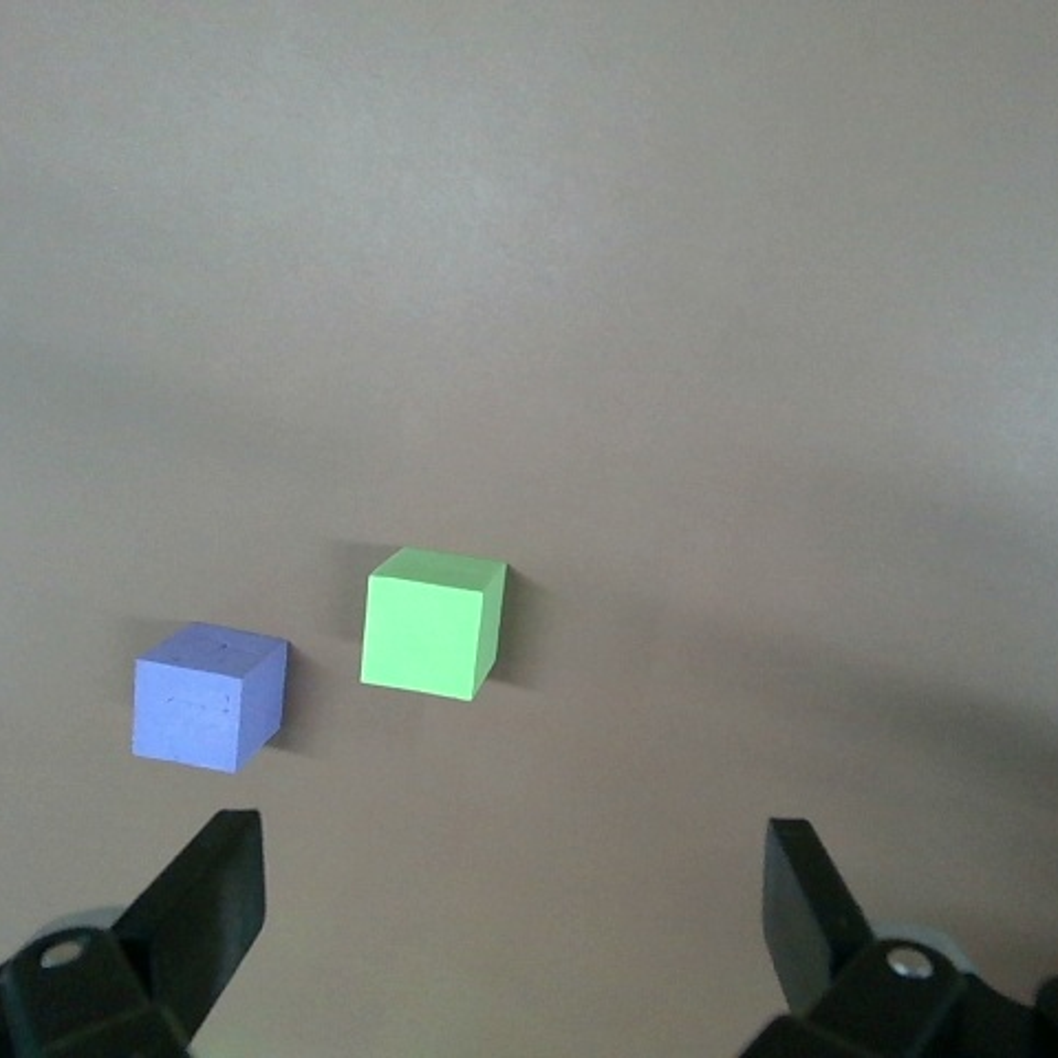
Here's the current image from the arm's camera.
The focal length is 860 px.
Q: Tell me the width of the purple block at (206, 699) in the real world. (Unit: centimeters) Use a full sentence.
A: The real width of the purple block at (206, 699) is roughly 8.6 cm.
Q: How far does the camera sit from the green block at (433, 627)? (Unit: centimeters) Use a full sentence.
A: Measured from the camera, the green block at (433, 627) is 43.7 cm away.
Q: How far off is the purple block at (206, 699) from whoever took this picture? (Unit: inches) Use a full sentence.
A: The z-distance from the camera to the purple block at (206, 699) is 18.3 in.
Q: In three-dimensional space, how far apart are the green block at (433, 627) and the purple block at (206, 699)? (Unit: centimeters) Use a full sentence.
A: Going straight from the green block at (433, 627) to the purple block at (206, 699) covers 13.9 cm.
